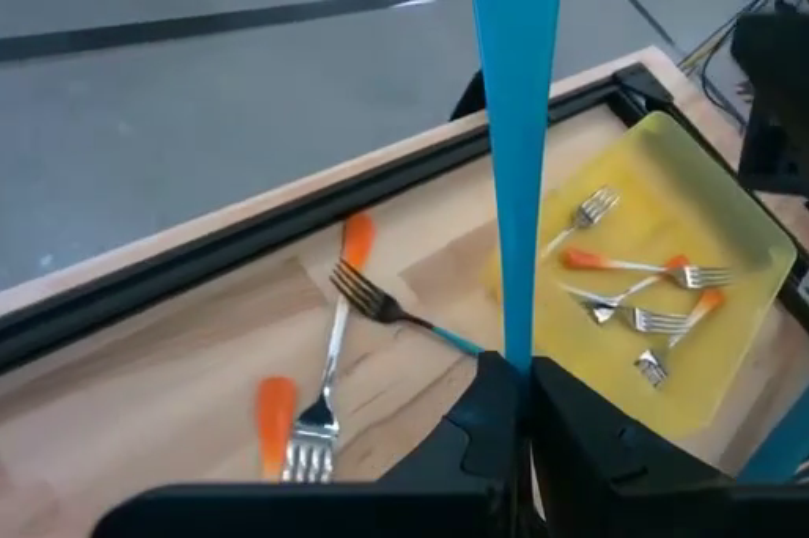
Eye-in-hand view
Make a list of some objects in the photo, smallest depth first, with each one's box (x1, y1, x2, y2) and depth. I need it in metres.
orange handled fork: [280, 212, 375, 483]; 0.286 m
orange handled fork: [255, 376, 297, 481]; 0.291 m
orange handled fork: [634, 289, 724, 387]; 0.393 m
orange handled fork: [562, 247, 732, 289]; 0.468 m
yellow plastic tray: [534, 113, 796, 439]; 0.514 m

